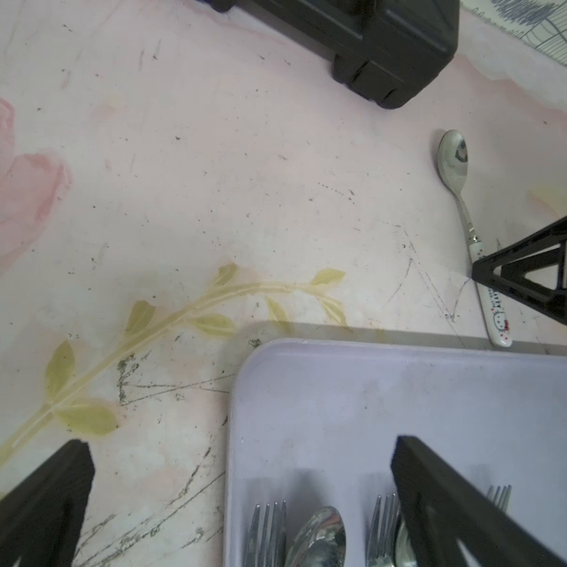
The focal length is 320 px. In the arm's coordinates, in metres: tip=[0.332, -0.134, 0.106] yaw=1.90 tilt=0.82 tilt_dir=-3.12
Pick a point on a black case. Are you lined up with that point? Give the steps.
Black case: at (394, 40)
Where the gripper would land if it went straight down: (192, 422)
Offset right in the picture: about 0.122 m
Offset up in the picture: about 0.236 m
Picture right, in the arm's axes = (cos(yaw), sin(yaw)) = (cos(1.90), sin(1.90)) = (-0.323, 0.946)
Picture up, in the arm's axes = (-sin(yaw), cos(yaw)) = (-0.946, -0.323)
Move = offset right * picture right + offset up * picture up = 0.122 * (-0.323, 0.946) + 0.236 * (-0.946, -0.323) = (-0.263, 0.039) m
New position = tip + move = (0.332, -0.134) + (-0.263, 0.039) = (0.069, -0.095) m
Length of the move = sqrt((-0.263)^2 + 0.039^2) = 0.266 m
Lined up (within 0.02 m)? 0.266 >= 0.02, so no
